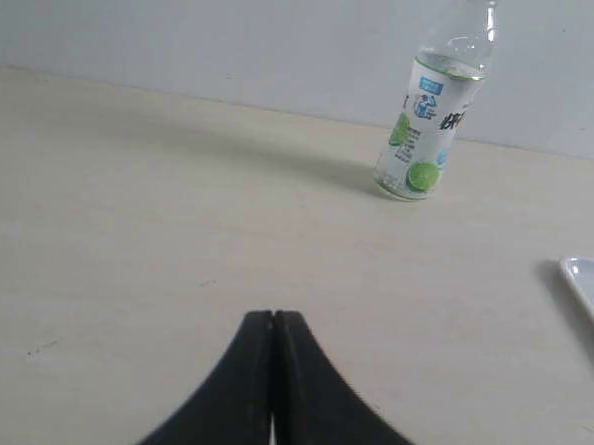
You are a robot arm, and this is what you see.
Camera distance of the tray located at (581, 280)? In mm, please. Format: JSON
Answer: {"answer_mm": 462}
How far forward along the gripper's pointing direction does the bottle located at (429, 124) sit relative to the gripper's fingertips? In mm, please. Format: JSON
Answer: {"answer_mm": 386}
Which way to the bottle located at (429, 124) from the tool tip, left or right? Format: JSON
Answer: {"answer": "right"}
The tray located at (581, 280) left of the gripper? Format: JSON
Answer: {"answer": false}
